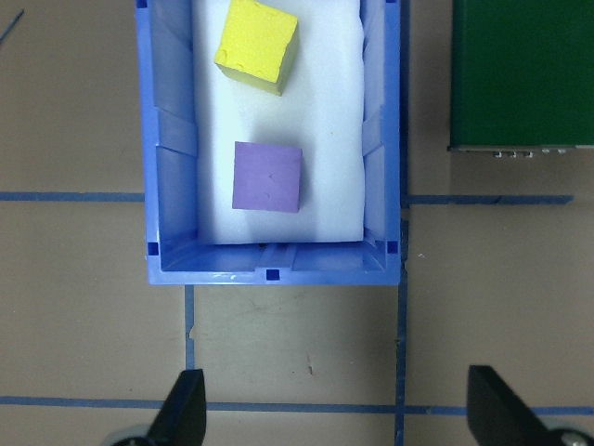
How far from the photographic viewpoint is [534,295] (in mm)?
474

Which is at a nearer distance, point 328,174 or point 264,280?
point 264,280

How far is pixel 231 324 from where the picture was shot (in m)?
0.488

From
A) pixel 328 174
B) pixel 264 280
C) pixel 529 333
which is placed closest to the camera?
pixel 264 280

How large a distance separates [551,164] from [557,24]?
0.145 m

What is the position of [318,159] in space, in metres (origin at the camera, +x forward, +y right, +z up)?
(0.438, 0.018, 0.065)

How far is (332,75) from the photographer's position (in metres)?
0.430

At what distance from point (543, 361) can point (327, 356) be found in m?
0.242

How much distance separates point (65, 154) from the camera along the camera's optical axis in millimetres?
477

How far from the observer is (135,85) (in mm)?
467

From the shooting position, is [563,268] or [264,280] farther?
[563,268]

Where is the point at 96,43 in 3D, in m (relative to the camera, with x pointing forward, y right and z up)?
(0.464, -0.221, 0.195)

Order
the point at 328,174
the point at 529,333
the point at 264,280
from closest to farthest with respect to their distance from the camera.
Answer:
the point at 264,280, the point at 328,174, the point at 529,333

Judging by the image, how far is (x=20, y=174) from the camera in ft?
1.575

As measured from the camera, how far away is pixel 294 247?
0.438 meters

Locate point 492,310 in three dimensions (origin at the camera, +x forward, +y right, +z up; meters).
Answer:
(0.477, 0.213, -0.097)

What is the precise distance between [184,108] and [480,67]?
27.5 cm

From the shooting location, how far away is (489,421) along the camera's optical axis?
124 millimetres

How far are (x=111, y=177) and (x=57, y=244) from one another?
0.100 meters

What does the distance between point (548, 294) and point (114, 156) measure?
50.3 centimetres

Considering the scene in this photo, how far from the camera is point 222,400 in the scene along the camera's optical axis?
19.55 inches

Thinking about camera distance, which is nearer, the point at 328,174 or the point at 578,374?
the point at 328,174

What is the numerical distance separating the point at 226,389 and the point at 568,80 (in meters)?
0.471
